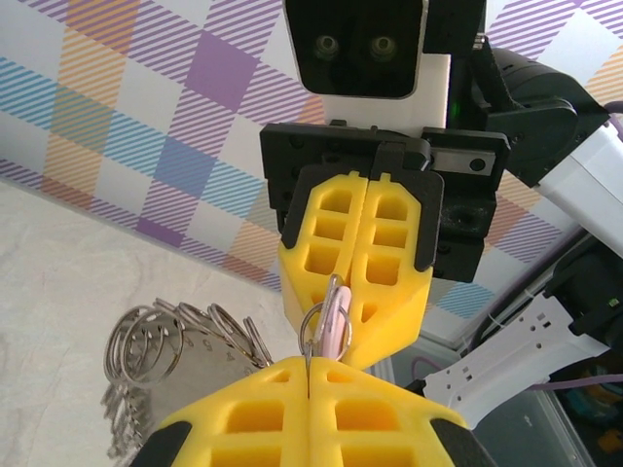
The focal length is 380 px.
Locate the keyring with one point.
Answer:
(348, 319)

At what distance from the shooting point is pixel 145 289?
577mm

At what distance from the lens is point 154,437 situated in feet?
0.197

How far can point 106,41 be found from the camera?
54.9 cm

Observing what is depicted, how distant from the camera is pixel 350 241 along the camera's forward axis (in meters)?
0.124

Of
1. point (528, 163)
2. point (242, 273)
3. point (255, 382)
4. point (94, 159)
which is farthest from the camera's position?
point (242, 273)

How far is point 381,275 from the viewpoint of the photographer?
0.403ft

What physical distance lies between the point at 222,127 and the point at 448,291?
0.546 metres

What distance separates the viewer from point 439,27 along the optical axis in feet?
0.389

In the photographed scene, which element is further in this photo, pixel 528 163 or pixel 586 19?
pixel 586 19

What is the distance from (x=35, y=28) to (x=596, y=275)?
76.7 centimetres

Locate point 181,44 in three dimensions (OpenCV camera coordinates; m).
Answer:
(-0.180, -0.276, 0.549)

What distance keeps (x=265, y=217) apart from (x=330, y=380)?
25.00 inches

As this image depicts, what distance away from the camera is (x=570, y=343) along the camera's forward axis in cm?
36.7

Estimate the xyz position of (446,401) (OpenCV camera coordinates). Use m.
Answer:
(0.170, 0.202, 0.461)

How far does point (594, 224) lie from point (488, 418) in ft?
1.934

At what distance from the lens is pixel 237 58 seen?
0.559m
